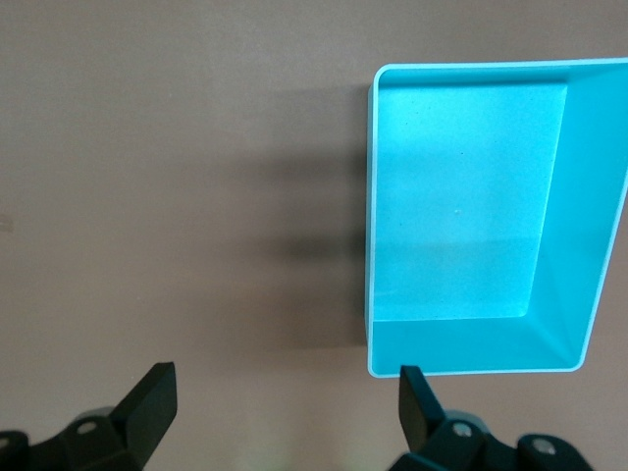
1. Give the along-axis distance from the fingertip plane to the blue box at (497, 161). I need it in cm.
Still 29.2 cm.
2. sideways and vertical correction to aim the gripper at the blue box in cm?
Move 22.6 cm to the right and 11.5 cm up.
